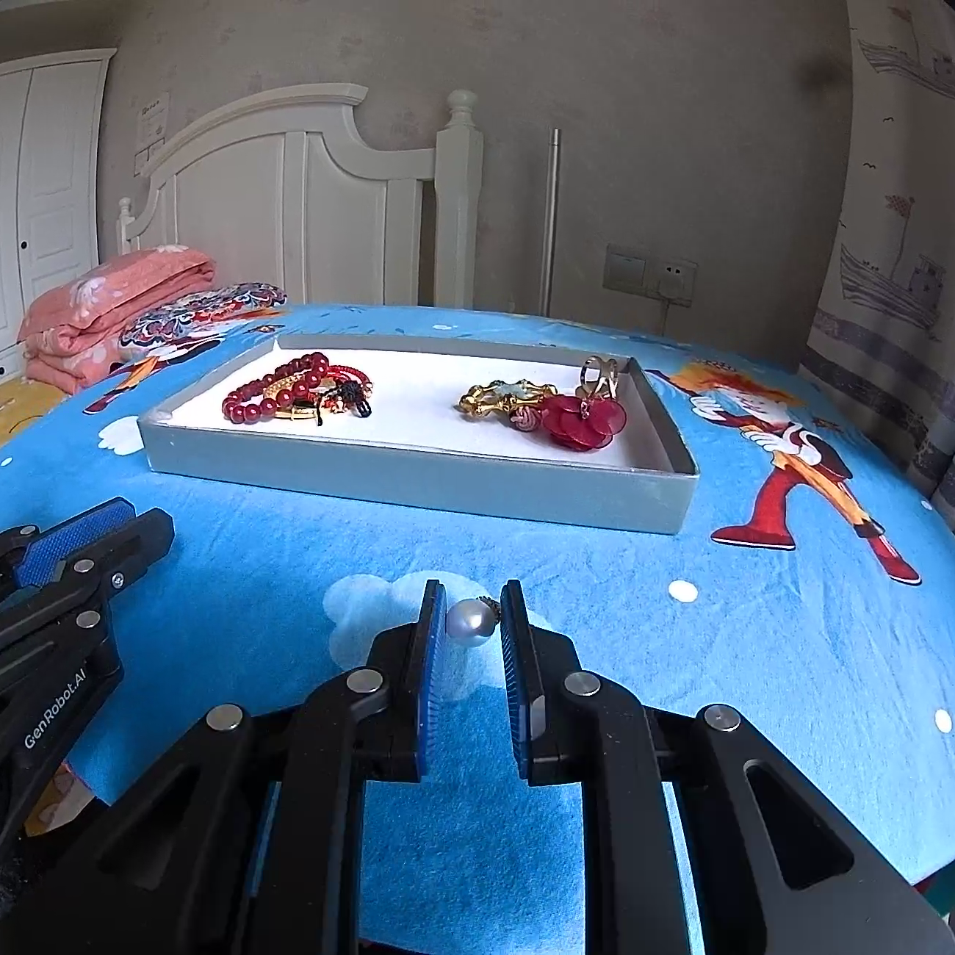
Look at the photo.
Of the pearl near (470, 621) and the shallow grey box, the shallower in depth is the pearl.
The true width of the pearl near (470, 621) is 0.014m.
